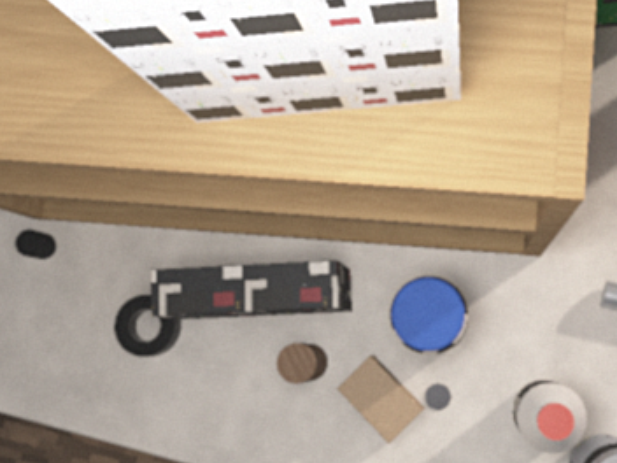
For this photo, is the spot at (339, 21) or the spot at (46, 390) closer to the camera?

the spot at (339, 21)

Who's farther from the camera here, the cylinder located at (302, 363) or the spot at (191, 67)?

the cylinder located at (302, 363)

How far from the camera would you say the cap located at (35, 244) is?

about 87.9 cm

